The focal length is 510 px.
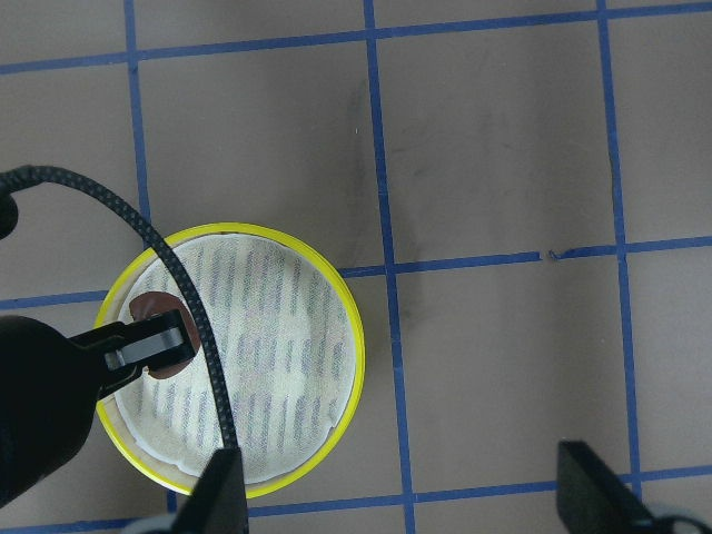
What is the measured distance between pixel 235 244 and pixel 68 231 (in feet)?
0.694

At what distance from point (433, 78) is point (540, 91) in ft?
0.361

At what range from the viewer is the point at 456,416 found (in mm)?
532

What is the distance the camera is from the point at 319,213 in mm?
526

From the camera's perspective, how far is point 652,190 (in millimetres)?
527

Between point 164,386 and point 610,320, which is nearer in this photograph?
point 164,386

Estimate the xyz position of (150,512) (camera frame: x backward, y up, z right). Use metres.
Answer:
(-0.532, -0.258, -0.220)

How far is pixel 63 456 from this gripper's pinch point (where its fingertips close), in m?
0.151

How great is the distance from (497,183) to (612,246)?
13.5cm

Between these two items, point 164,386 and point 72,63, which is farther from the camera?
point 72,63

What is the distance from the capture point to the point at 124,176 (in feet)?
1.718

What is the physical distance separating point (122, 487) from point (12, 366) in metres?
0.400

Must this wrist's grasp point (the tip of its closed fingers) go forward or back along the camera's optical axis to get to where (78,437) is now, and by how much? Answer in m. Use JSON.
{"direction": "forward", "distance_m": 0.064}

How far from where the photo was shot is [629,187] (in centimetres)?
52.7

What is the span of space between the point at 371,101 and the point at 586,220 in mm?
252

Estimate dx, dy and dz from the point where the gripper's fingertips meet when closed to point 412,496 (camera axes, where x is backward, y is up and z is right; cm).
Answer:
(-37.4, -18.2, 4.1)

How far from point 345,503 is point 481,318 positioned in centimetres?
23.8

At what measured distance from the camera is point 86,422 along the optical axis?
0.748ft

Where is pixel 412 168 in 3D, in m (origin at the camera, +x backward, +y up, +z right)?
(-0.525, 0.097, 0.051)

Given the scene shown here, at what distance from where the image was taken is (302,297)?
442 millimetres

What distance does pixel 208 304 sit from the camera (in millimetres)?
442

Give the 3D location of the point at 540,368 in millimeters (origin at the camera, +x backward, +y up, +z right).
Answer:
(-532, -109, 183)

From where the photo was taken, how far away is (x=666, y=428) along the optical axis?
534mm

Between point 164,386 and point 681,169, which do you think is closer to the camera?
point 164,386

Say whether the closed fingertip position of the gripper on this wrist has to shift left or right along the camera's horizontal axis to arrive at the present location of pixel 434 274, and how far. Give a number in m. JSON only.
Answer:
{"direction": "right", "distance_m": 0.063}
